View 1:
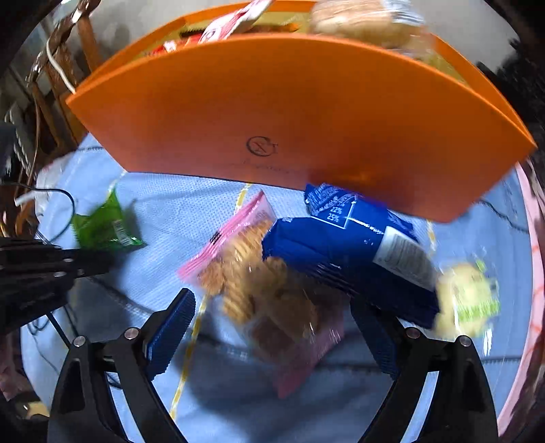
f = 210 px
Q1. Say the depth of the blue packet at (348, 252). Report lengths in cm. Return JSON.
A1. {"value_cm": 8.1}

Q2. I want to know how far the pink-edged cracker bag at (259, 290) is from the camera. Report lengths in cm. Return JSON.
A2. {"value_cm": 11.2}

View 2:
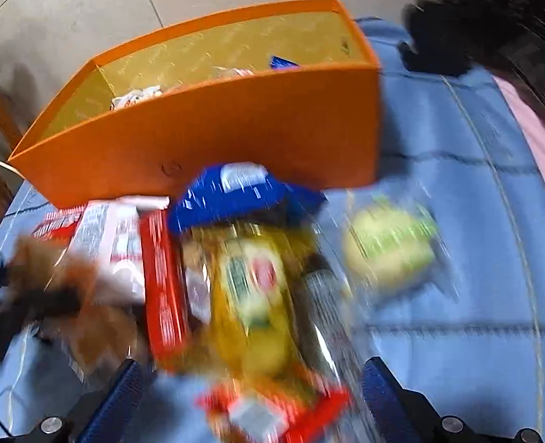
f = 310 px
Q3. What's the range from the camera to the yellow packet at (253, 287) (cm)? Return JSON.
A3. {"value_cm": 14.3}

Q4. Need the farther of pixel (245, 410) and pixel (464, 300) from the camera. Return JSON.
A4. {"value": "pixel (464, 300)"}

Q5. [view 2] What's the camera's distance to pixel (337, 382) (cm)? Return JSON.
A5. {"value_cm": 15.6}

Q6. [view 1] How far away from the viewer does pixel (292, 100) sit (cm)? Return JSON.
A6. {"value_cm": 8.5}

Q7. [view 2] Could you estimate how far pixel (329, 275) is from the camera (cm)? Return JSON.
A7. {"value_cm": 20.3}

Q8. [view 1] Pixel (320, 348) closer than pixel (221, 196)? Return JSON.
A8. {"value": true}

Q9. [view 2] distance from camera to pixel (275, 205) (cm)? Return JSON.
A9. {"value_cm": 17.8}

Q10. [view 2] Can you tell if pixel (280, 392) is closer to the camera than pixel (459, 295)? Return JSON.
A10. {"value": true}

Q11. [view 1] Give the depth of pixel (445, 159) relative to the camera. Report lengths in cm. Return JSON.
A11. {"value_cm": 8.5}

